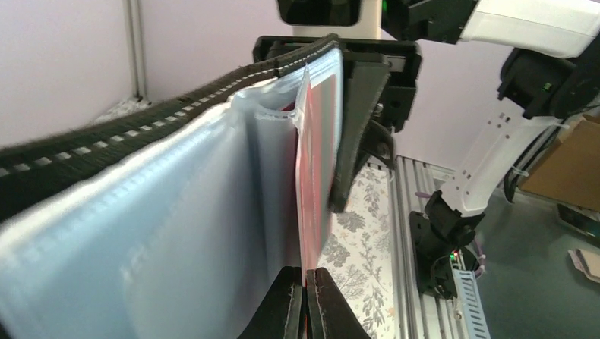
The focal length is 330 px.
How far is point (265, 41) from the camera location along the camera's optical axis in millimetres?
194

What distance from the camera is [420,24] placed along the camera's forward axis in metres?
0.25

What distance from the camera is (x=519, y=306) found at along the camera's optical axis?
1.975 ft

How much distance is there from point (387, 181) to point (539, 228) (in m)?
0.38

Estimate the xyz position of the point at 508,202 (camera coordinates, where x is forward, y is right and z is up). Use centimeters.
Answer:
(84.3, 53.8, -8.4)

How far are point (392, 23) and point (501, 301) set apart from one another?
0.58 metres

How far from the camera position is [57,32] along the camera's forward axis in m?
0.58

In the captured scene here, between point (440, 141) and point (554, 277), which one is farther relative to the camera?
point (440, 141)

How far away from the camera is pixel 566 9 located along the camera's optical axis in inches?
11.92

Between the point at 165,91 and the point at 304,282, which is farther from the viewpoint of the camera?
the point at 165,91

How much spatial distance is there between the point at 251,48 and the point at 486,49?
52.4cm

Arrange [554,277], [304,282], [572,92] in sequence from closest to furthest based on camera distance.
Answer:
[304,282] < [572,92] < [554,277]

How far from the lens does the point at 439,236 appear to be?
1.966 feet

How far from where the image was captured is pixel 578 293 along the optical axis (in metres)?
0.66

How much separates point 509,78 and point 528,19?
147 mm

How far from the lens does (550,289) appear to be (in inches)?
25.55

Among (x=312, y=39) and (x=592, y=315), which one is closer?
(x=312, y=39)

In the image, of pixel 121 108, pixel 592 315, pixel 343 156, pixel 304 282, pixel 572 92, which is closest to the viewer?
pixel 304 282

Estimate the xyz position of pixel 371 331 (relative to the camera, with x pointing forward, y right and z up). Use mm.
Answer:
(512, 111, -252)

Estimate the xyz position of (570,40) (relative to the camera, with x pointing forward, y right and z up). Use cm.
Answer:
(32.9, 27.3, 13.1)

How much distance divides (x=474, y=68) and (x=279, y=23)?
0.45 metres

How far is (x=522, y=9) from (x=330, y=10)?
22.2cm

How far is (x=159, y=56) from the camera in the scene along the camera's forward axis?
826mm
